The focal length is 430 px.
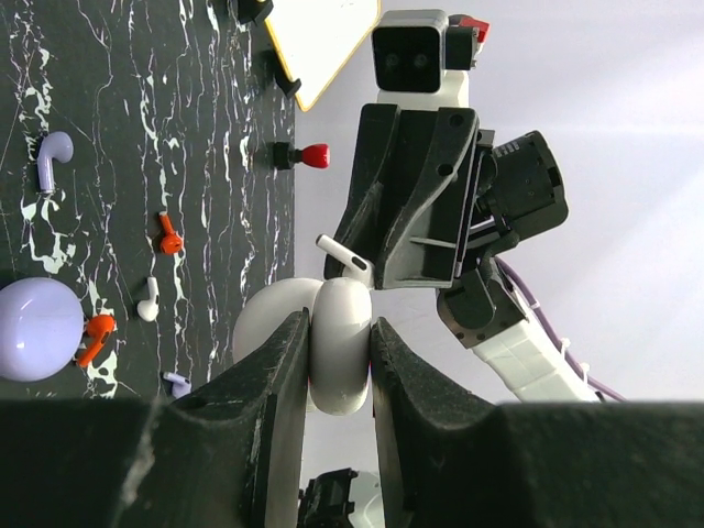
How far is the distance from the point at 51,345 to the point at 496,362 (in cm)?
32.5

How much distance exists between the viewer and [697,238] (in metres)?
0.696

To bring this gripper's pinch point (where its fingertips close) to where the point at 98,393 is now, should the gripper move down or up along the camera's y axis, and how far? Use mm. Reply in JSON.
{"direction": "down", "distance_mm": 61}

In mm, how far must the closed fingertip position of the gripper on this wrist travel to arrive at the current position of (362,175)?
112

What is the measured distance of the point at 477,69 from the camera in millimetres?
722

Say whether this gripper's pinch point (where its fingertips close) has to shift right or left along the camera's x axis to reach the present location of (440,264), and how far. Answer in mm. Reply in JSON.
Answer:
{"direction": "right", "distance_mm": 57}

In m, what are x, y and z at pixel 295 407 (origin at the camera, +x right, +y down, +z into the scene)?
(-0.012, 0.034, 0.104)

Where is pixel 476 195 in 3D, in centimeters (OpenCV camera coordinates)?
(9.6, -5.2, 31.3)

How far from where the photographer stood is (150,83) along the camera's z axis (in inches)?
12.32

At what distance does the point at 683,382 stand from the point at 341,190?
67.0 centimetres

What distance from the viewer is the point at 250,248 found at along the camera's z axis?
53.8 centimetres

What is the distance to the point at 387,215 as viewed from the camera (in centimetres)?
25.0

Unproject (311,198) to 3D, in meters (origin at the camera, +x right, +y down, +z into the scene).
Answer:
(-0.057, -0.122, 0.768)

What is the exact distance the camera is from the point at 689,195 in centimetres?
69.2

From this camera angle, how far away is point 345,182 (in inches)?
30.19

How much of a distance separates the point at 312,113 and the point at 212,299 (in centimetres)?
45.7

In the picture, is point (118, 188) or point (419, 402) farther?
point (118, 188)

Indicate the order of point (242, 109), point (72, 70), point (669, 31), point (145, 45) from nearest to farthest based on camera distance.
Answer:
1. point (72, 70)
2. point (145, 45)
3. point (242, 109)
4. point (669, 31)

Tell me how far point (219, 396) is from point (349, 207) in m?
0.157

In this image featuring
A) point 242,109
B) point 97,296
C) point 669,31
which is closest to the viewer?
point 97,296

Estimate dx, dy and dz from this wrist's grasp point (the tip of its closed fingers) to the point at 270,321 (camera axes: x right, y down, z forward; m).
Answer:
(-0.025, 0.001, 0.006)

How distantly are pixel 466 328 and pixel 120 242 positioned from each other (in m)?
0.266

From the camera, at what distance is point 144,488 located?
36 mm

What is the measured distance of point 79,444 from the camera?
32 millimetres

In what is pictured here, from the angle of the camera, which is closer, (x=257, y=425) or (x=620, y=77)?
(x=257, y=425)

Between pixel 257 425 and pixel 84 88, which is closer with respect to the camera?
pixel 257 425

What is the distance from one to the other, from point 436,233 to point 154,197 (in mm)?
214
